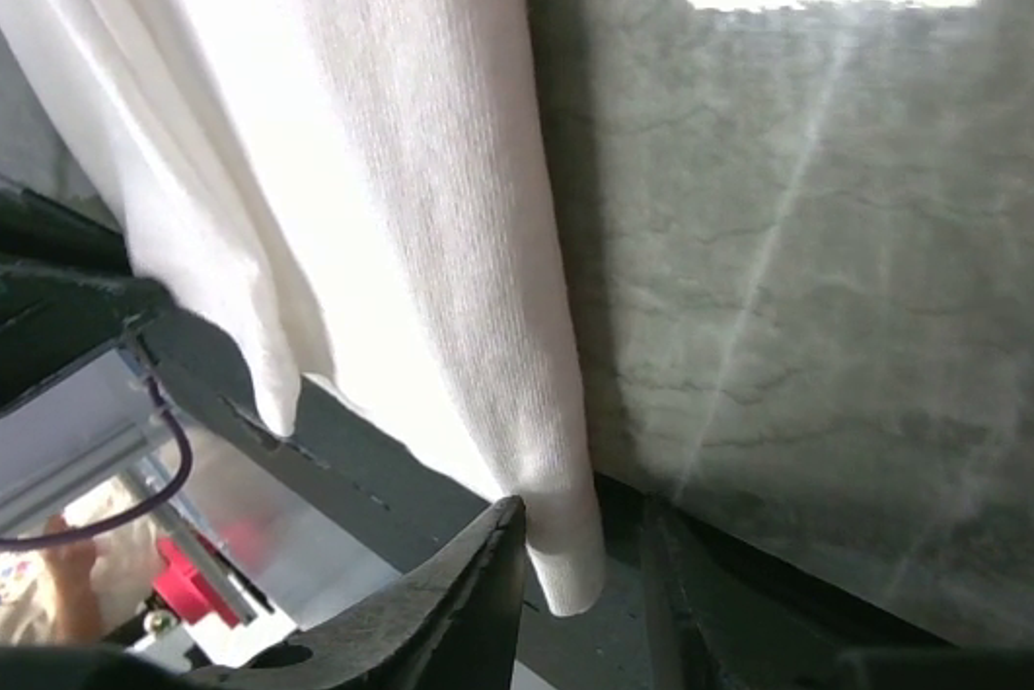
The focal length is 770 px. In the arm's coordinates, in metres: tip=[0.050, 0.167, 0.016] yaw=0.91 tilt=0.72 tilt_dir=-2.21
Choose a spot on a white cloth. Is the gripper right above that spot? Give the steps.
White cloth: pixel (306, 133)
Going straight down, the gripper lands at: (582, 512)
Error right in the image: about -0.071 m
Error up in the image: about 0.051 m
Image right, in the arm's axes = (cos(yaw), sin(yaw)) = (cos(0.91), sin(0.91)) = (0.614, 0.790)
Image up, in the arm's axes = (-sin(yaw), cos(yaw)) = (-0.790, 0.614)
Move = error right * image right + error up * image up = -0.071 * (0.614, 0.790) + 0.051 * (-0.790, 0.614) = (-0.084, -0.025) m
Goal = tip + move = (0.050, 0.167) + (-0.084, -0.025) = (-0.034, 0.142) m
Distance to move = sqrt((-0.084)^2 + (-0.025)^2) = 0.088 m
Lined up (within 0.02 m)? 0.088 >= 0.02, so no
